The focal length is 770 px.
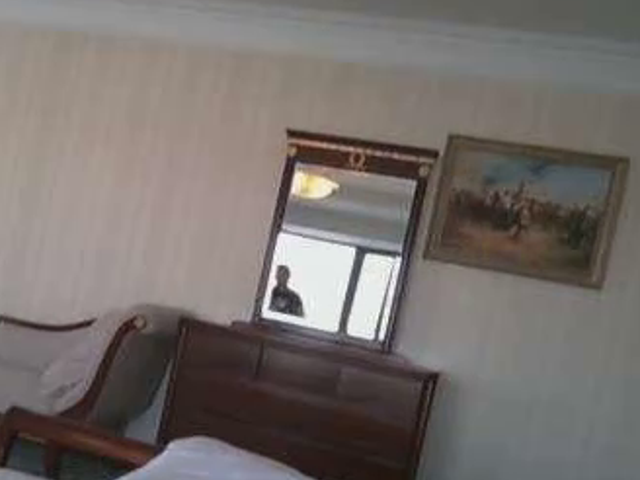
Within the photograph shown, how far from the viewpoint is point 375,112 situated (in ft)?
12.465

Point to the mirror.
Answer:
[346, 244]

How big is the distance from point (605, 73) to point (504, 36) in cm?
46.9

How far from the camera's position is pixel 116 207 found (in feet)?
12.836

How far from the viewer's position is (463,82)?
376.2 centimetres

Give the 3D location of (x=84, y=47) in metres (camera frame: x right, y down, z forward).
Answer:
(-1.243, -1.017, 4.048)

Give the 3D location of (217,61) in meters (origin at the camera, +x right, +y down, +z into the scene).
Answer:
(-0.522, -0.893, 3.938)

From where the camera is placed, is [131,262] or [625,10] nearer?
[625,10]

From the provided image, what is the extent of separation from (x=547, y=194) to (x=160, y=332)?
5.995 ft

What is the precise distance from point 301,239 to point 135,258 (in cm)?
86.0

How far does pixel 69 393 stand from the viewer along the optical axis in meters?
3.154

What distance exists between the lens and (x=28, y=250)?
3.948 metres

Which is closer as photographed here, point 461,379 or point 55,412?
point 55,412

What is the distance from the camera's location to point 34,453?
3.453m

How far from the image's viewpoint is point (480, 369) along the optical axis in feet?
11.731

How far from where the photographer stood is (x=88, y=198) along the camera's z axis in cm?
393.9

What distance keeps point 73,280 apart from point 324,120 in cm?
151.4
